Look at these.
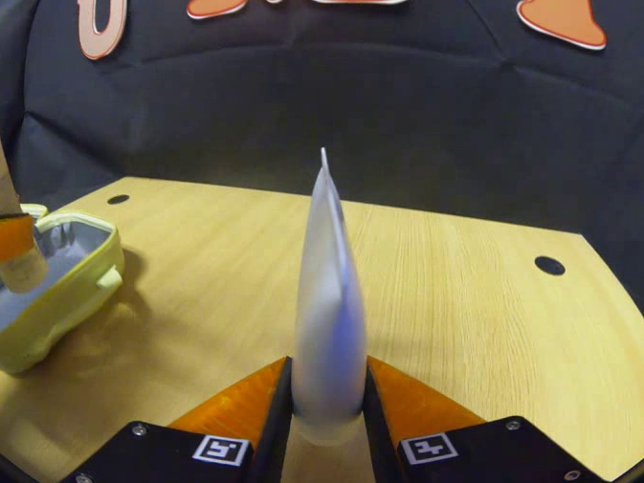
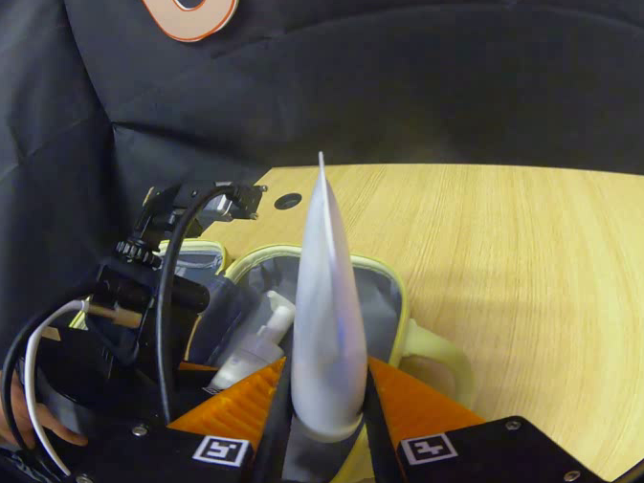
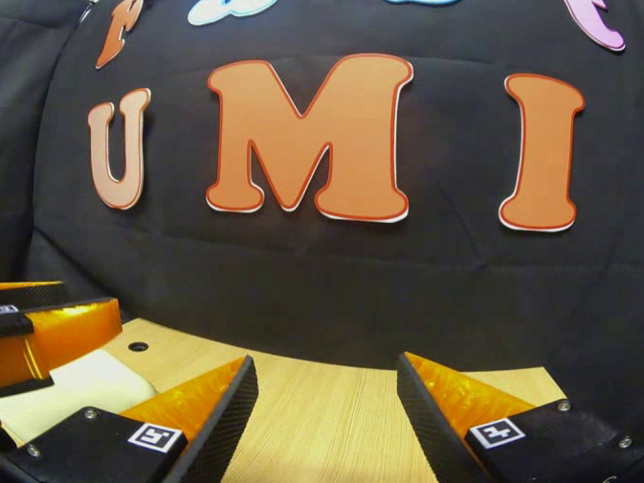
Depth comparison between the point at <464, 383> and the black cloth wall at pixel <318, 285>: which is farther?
The black cloth wall at pixel <318, 285>.
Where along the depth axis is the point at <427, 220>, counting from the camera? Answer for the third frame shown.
About 45.9 centimetres.
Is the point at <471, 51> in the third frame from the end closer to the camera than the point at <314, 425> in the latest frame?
Yes.
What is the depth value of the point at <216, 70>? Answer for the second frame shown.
About 45.0 centimetres.
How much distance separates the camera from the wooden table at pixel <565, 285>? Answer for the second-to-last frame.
About 26.0 centimetres.
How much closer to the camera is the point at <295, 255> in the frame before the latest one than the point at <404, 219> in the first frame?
15.4 centimetres.
